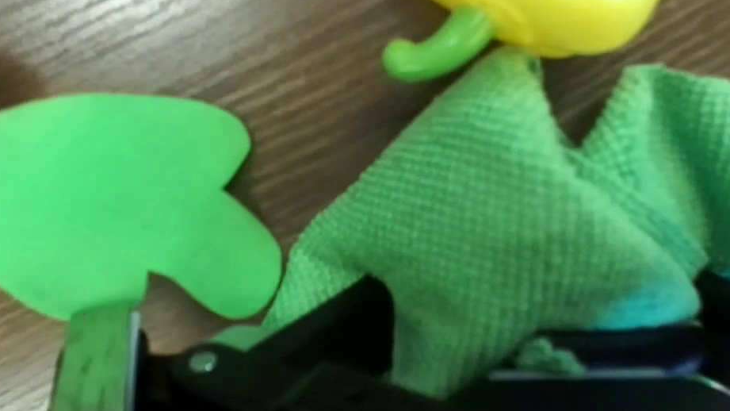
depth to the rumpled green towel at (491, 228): 116 millimetres
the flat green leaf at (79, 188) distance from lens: 119 millimetres
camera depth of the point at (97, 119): 120 millimetres
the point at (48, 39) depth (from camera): 134 millimetres
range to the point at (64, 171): 117 millimetres
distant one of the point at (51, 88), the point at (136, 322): the point at (51, 88)
